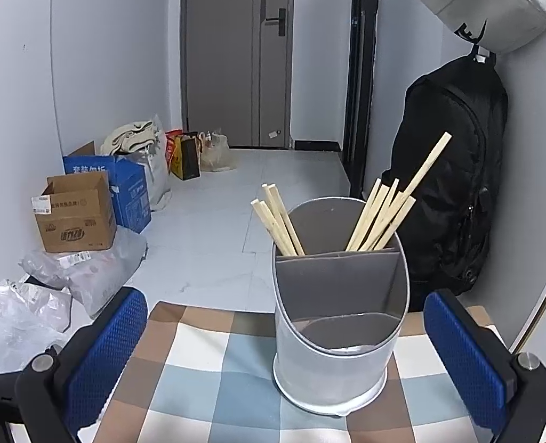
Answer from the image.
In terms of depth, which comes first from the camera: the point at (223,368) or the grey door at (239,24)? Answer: The point at (223,368)
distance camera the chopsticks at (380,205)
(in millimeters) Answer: 271mm
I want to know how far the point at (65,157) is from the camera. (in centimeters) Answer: 111cm
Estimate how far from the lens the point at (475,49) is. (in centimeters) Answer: 44cm
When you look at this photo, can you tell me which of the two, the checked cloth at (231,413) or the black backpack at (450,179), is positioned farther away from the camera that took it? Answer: The black backpack
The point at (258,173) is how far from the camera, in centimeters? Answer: 202cm
